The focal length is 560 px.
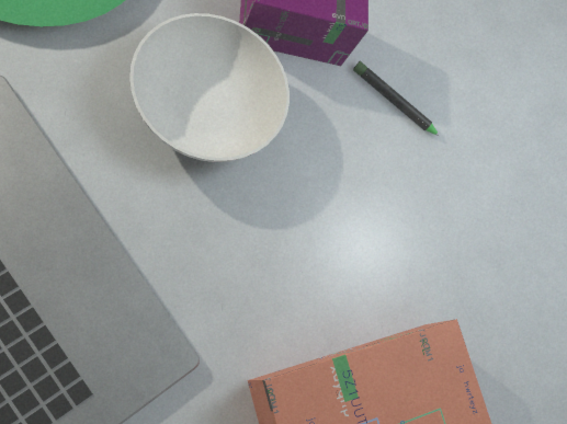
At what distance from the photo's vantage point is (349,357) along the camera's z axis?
0.504 metres

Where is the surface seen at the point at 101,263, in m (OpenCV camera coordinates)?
(-0.167, 0.047, 0.506)

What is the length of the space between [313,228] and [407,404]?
201mm

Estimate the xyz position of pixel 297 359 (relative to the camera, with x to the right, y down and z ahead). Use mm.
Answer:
(14, 148, 549)

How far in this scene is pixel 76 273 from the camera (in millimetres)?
497

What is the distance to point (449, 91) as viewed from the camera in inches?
27.82

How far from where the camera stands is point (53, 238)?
500 millimetres

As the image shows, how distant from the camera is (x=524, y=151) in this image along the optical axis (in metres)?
0.718

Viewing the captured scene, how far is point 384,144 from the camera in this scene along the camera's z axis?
65.4 centimetres

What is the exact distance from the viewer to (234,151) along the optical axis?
1.874ft

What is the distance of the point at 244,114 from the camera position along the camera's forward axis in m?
0.603
